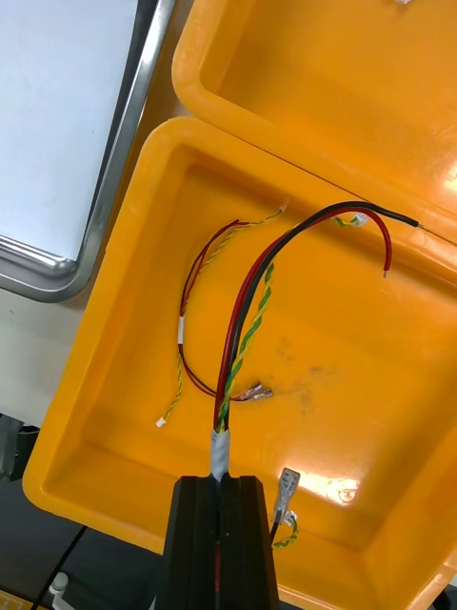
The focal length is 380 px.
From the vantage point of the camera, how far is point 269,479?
35.3cm

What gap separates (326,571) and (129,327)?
28.2 cm

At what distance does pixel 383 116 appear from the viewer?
26.6 centimetres

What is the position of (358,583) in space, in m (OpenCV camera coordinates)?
(0.126, 0.254, 0.338)

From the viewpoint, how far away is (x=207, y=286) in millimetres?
305

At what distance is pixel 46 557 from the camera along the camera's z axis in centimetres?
125.6

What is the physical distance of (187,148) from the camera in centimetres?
22.0

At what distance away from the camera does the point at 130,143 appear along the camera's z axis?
0.260 meters

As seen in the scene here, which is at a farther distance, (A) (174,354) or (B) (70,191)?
(A) (174,354)

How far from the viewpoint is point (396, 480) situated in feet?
1.147

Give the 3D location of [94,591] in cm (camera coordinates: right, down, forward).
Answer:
(-47.7, 108.7, 140.9)

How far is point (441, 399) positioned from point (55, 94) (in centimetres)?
39.5

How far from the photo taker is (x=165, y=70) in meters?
0.264

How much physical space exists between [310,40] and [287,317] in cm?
20.0

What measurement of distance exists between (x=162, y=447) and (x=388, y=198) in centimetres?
27.8

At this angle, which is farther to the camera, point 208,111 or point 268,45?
point 268,45

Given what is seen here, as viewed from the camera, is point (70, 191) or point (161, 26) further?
point (70, 191)
